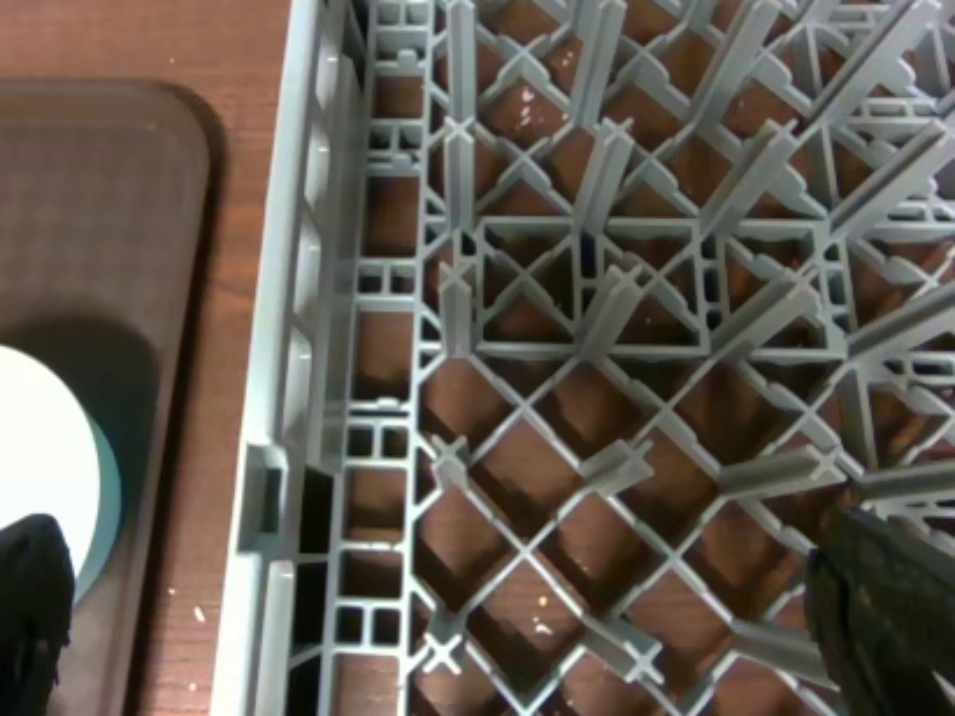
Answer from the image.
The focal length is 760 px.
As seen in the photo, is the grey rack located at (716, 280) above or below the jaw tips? above
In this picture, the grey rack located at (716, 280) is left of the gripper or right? right
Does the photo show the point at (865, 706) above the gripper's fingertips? no
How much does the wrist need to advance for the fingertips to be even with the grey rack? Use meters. 0.213 m
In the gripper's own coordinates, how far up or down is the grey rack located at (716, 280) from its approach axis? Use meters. down by 0.049 m
